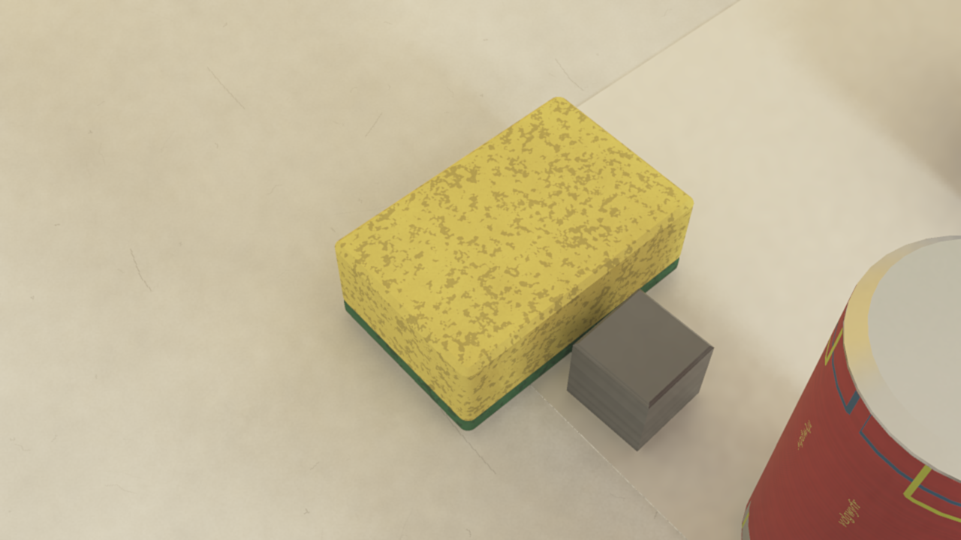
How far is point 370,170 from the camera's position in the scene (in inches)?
16.73

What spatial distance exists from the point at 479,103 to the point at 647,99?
0.068 metres

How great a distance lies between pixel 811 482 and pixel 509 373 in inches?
4.29

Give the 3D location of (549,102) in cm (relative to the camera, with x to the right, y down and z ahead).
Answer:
(2.5, -5.9, 39.3)

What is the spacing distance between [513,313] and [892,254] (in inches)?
4.81

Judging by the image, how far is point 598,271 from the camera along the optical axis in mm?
351

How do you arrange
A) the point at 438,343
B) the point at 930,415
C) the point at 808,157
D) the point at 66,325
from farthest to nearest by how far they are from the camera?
the point at 808,157, the point at 66,325, the point at 438,343, the point at 930,415

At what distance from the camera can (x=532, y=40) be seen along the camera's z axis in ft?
1.533

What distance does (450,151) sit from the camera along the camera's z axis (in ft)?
1.413

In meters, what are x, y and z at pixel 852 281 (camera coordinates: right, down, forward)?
(0.133, 0.004, 0.396)

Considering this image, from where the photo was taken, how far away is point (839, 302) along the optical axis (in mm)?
390

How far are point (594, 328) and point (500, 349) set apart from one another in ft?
0.106

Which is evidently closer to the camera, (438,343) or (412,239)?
(438,343)

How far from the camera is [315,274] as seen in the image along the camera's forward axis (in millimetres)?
397

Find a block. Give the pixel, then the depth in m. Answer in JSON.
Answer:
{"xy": [638, 368], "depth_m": 0.338}

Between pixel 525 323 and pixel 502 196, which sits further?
pixel 502 196

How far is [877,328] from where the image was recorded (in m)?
0.240

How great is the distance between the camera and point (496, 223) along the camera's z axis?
361mm
